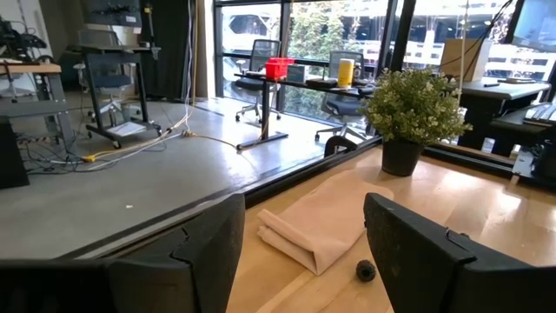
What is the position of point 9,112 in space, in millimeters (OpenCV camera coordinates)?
(-1915, -330, 1972)

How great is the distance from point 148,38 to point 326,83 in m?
2.307

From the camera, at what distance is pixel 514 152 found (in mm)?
816

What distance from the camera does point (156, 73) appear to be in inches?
166.38

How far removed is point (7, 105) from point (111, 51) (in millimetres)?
962

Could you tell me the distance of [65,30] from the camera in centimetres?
353.9

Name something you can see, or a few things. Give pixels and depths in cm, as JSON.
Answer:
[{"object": "dark berry", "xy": [367, 269], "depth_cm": 32.0}, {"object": "sheet", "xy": [321, 221], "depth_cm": 41.2}]

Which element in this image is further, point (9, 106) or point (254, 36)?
point (254, 36)

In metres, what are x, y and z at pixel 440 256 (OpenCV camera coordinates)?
(0.036, 0.022, 0.062)

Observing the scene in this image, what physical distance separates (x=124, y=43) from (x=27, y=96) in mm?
995

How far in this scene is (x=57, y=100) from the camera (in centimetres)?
216.5

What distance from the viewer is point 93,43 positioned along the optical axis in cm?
270.2

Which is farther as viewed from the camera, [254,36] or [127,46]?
[254,36]

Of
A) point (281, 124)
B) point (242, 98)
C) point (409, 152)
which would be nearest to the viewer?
point (409, 152)

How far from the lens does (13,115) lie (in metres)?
1.948

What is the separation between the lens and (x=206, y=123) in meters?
3.670

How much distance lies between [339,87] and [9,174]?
8.039 feet

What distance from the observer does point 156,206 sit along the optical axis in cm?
187.8
